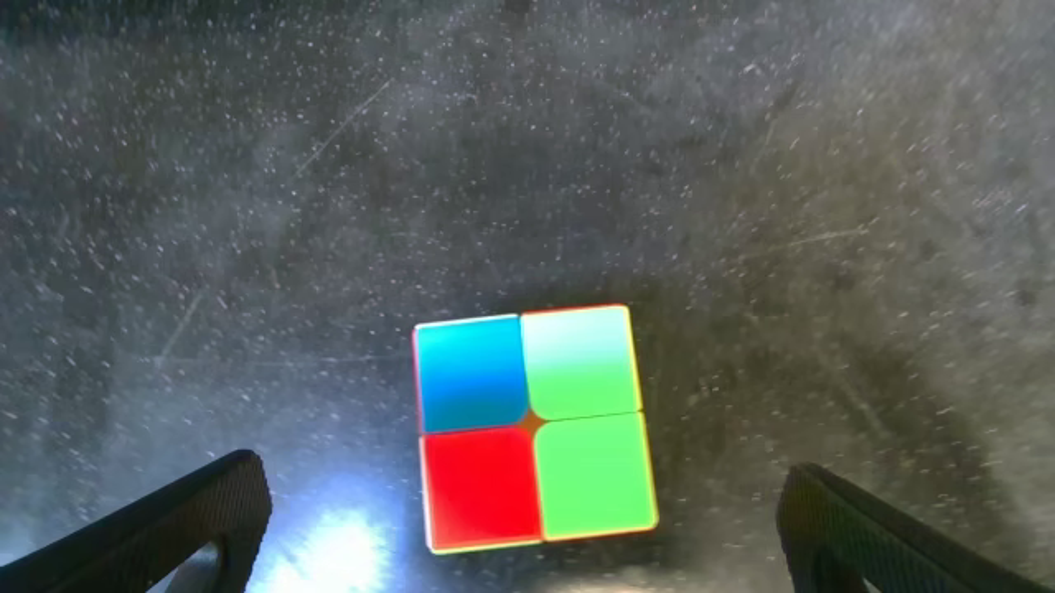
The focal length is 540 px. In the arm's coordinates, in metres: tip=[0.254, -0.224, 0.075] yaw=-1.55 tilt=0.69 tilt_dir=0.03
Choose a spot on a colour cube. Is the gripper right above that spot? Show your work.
Colour cube: pixel (531, 425)
Going straight down, the gripper lands at: (526, 458)
Offset right in the picture ~ 0.001 m
Offset up in the picture ~ 0.007 m
Picture right, in the arm's axes = (cos(yaw), sin(yaw)) = (cos(-1.55), sin(-1.55)) = (0.021, -1.000)
Picture up, in the arm's axes = (-sin(yaw), cos(yaw)) = (1.000, 0.021)
Move = offset right * picture right + offset up * picture up = 0.001 * (0.021, -1.000) + 0.007 * (1.000, 0.021) = (0.007, -0.001) m
Target = tip + move = (0.254, -0.224) + (0.007, -0.001) = (0.261, -0.225) m
Length of the move = sqrt(0.007**2 + (-0.001)**2) = 0.007 m
Lined up (within 0.02 m)? 0.007 < 0.02, so yes
